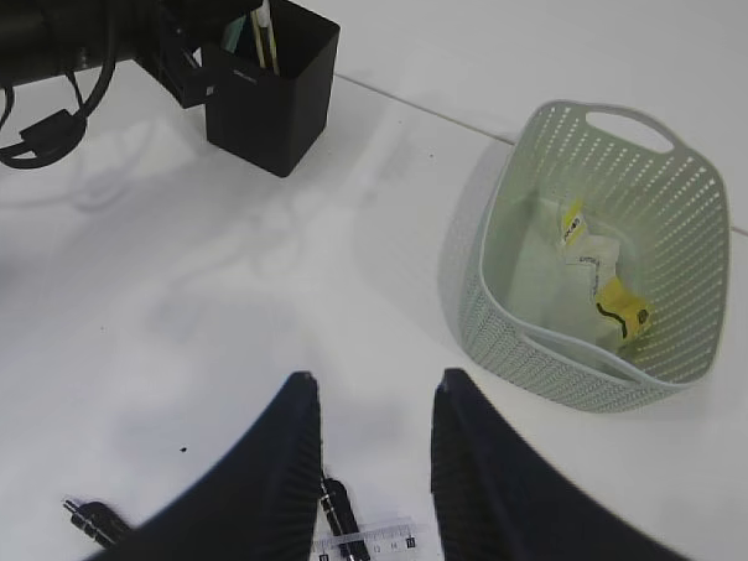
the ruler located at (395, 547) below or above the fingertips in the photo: below
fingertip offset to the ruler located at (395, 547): 1 inch right, 9 inches down, 6 inches forward
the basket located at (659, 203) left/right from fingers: 9 inches right
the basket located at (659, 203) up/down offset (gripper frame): 3 inches down
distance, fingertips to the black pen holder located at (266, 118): 14 inches
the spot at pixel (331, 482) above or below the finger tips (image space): below
